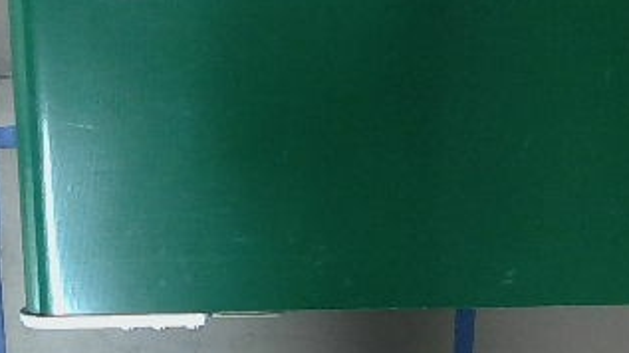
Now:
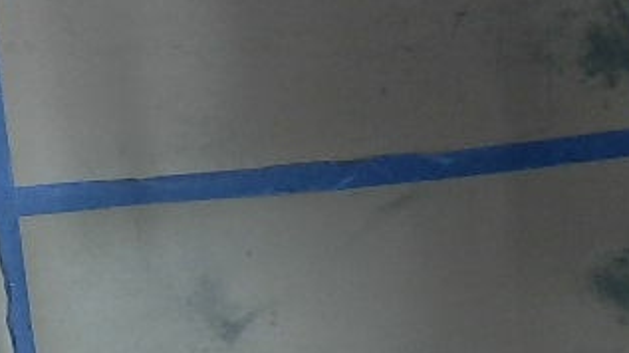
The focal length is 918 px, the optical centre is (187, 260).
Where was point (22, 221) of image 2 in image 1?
out of view
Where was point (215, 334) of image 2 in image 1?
out of view
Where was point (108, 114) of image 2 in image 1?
out of view
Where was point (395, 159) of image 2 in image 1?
out of view
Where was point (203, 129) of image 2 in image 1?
out of view
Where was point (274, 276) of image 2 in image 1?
out of view
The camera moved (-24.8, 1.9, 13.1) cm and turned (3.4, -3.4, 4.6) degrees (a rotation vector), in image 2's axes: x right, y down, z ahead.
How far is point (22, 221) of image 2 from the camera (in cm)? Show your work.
Match in image 1: out of view, so can't triangulate
Depth by eye ≈ 34.2 cm
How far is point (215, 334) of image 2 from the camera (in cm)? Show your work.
Match in image 1: out of view, so can't triangulate
Depth by eye ≈ 34.6 cm
